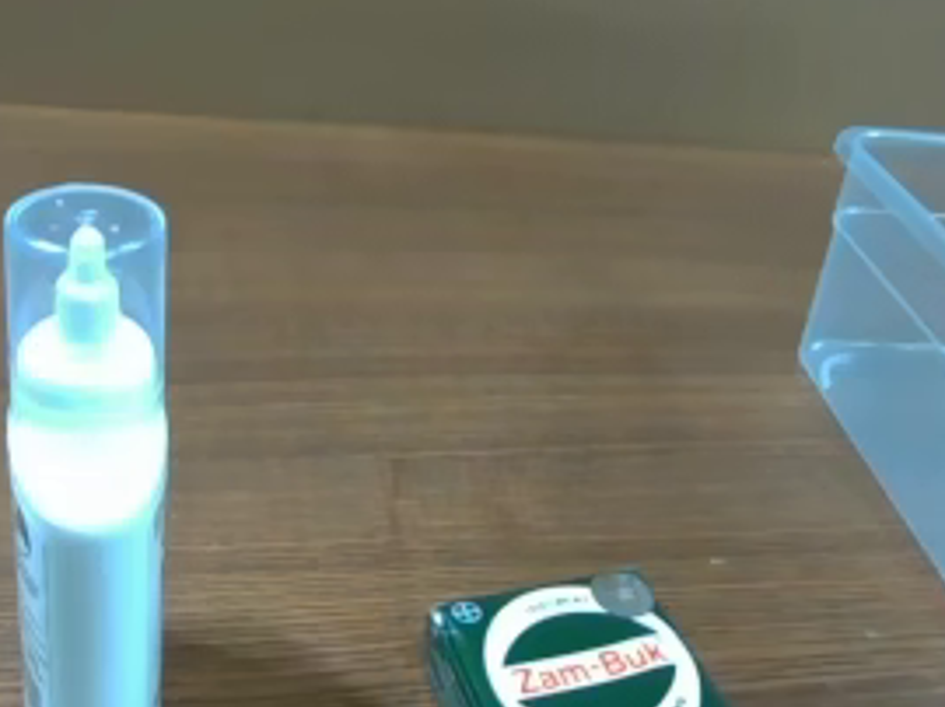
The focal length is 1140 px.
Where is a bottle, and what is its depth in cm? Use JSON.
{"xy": [85, 232], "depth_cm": 20.6}
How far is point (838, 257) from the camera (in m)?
0.443
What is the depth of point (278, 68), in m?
0.599
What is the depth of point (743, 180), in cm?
63.8
